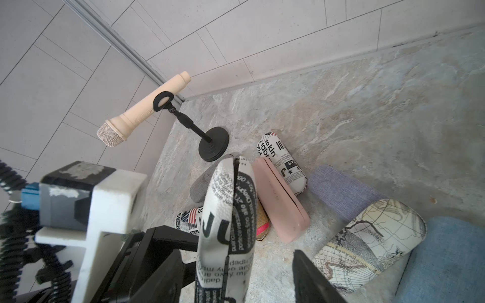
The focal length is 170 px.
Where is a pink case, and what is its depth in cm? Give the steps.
Position in the image: (280, 199)
Edges: (257, 158), (299, 236)
Apparent size = √((299 - 257)² + (236 - 158)²) = 89 px
True size ≈ 16.3 cm
Depth = focal length × true size / apparent size = 170 × 16.3 / 89 = 31.1 cm
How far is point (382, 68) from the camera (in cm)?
36.8
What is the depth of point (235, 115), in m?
0.57
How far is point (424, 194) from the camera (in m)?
0.26
